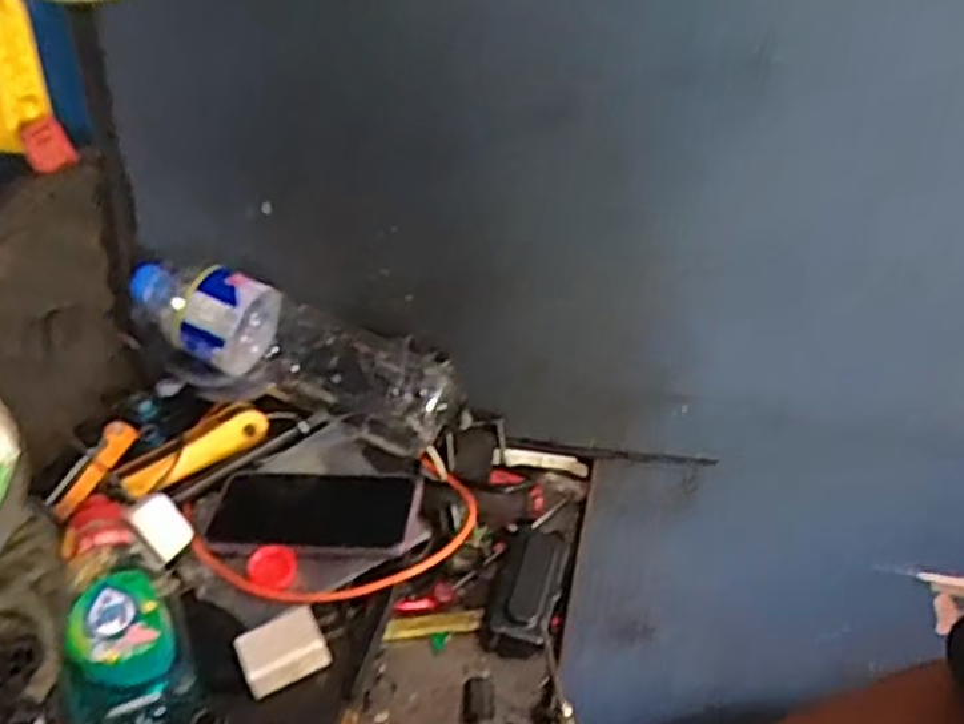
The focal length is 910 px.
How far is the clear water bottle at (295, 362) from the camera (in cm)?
75.2
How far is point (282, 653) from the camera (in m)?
0.565
